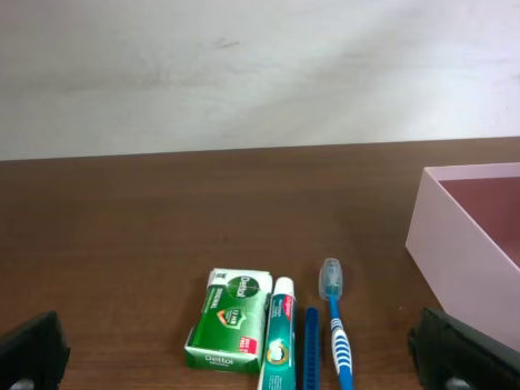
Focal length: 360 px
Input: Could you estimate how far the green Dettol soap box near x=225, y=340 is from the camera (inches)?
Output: 10.4
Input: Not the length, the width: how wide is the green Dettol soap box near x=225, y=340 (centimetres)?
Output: 5.0
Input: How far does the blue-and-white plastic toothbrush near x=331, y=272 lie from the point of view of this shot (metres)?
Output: 0.325
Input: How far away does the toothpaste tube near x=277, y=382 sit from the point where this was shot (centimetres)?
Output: 24.7
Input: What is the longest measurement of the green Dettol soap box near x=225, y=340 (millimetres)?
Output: 85
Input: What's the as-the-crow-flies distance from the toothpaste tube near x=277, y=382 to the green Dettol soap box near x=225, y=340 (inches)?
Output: 1.8
